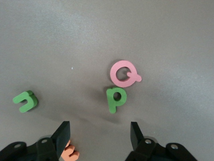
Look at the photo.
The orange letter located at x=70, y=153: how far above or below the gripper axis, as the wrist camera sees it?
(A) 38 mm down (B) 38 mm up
(A)
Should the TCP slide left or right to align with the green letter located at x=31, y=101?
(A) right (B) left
(B)
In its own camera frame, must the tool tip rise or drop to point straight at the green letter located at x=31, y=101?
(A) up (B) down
(A)
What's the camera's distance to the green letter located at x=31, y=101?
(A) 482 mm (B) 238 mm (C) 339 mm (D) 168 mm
(D)
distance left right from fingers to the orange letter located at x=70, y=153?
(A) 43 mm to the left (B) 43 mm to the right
(A)
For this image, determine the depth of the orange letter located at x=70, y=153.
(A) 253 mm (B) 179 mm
(B)
